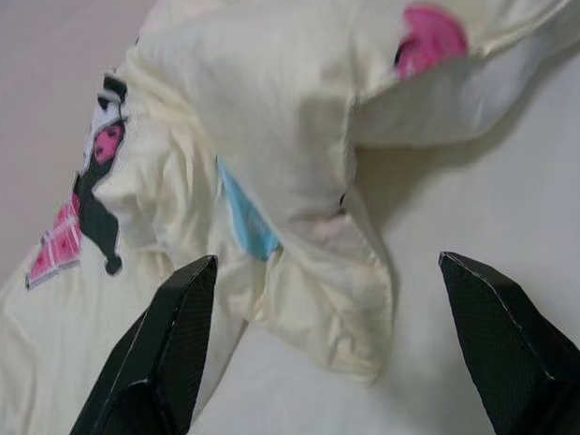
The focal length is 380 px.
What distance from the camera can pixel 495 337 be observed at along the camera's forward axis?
0.08 m

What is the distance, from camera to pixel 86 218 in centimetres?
36.2

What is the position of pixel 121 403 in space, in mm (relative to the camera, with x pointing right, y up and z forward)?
(-28, -31, 64)

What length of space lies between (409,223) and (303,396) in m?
0.15

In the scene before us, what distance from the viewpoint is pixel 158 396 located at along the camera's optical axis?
0.07 m

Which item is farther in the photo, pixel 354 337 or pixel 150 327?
pixel 354 337

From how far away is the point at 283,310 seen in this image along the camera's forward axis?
10.83 inches

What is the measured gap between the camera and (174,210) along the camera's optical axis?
0.951 feet

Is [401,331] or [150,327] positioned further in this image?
[401,331]

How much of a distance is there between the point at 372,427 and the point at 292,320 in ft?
0.28

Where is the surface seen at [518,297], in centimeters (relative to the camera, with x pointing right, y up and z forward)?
(4.9, -1.7, 8.1)

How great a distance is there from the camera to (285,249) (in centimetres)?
26.2

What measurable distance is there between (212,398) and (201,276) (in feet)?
0.76

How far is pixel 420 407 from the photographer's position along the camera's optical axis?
241mm

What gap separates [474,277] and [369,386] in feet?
0.63

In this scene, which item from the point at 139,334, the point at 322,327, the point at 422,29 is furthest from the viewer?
the point at 322,327

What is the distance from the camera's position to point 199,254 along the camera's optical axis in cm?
29.1

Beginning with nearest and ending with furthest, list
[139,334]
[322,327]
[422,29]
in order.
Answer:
[139,334]
[422,29]
[322,327]

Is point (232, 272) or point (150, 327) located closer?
point (150, 327)

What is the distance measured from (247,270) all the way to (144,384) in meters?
0.22

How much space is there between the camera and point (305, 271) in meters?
0.27

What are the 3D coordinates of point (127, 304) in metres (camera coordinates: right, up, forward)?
(-0.131, -0.070, 0.308)
